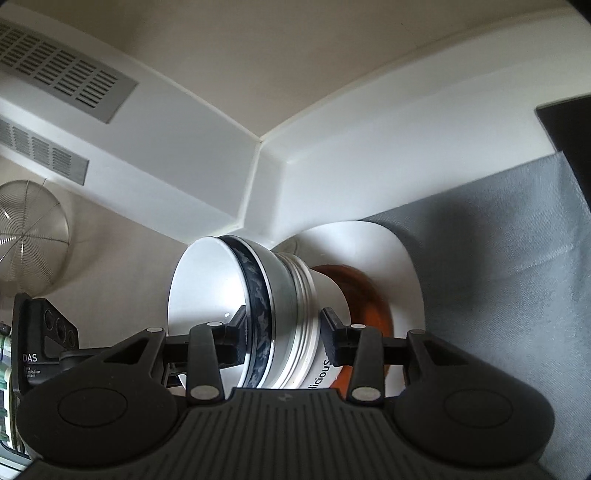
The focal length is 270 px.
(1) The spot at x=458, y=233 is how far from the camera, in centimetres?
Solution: The spot at x=458, y=233 sits about 19.1 cm away.
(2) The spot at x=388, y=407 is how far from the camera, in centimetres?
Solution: The spot at x=388, y=407 sits about 5.3 cm away.
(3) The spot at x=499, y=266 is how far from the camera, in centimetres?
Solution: The spot at x=499, y=266 sits about 15.7 cm away.
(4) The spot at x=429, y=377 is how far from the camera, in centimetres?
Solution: The spot at x=429, y=377 sits about 5.9 cm away.
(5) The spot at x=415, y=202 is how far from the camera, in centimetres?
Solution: The spot at x=415, y=202 sits about 23.0 cm away.
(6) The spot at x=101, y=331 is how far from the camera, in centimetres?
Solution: The spot at x=101, y=331 sits about 31.9 cm away.
